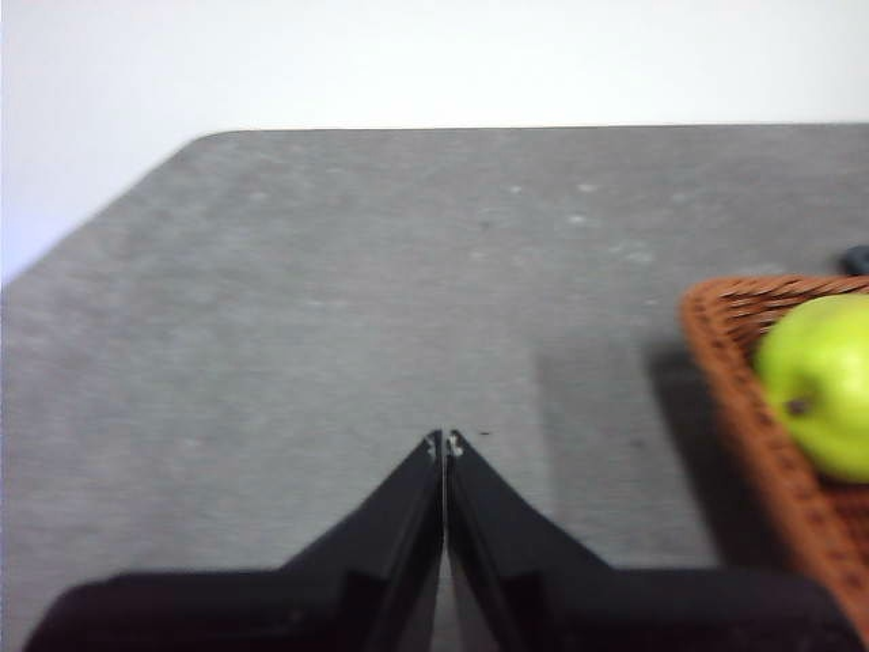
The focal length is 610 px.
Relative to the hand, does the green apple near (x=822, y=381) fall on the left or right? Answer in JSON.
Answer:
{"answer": "right"}
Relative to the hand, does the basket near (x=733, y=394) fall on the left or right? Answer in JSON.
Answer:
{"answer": "right"}
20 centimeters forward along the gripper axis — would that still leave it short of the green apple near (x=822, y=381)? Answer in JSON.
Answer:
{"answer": false}
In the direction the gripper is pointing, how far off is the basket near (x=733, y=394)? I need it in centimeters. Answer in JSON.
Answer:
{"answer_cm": 8.8}
